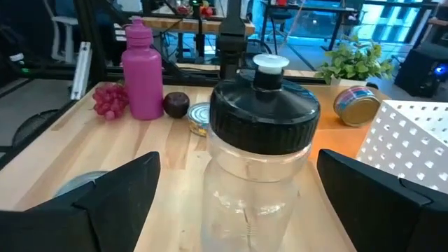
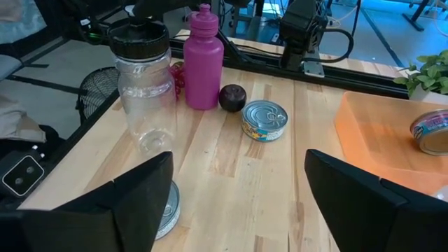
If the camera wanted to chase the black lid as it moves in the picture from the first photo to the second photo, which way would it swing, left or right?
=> Left
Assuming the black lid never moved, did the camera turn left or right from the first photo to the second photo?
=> Right
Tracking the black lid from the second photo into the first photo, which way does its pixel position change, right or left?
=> Right
